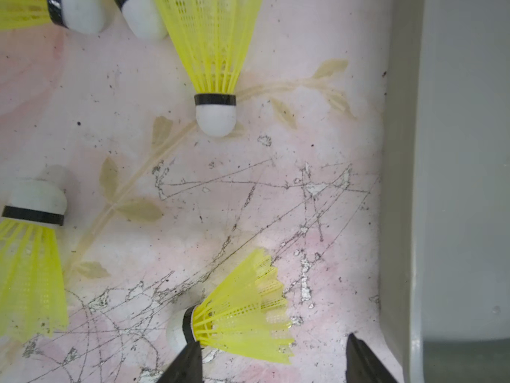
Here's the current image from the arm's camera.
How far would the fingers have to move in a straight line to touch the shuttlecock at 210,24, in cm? 15.8 cm
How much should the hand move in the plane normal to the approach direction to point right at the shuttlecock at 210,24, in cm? 3.6 cm left and 11.3 cm up
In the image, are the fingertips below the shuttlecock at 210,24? yes
